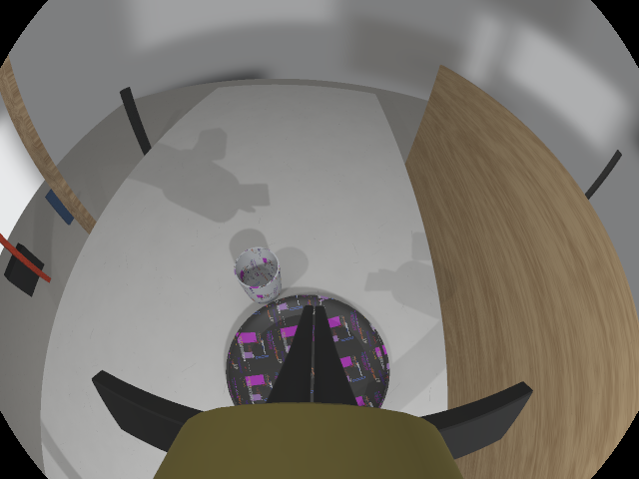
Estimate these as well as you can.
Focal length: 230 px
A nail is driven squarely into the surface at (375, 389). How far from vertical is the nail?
32 deg.
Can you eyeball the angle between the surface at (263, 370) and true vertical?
90 deg.
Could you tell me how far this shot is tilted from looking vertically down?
35 deg.
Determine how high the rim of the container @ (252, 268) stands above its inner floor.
5.8 centimetres.
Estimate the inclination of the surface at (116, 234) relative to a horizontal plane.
0 deg.
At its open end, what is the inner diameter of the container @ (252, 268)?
5.4 centimetres.
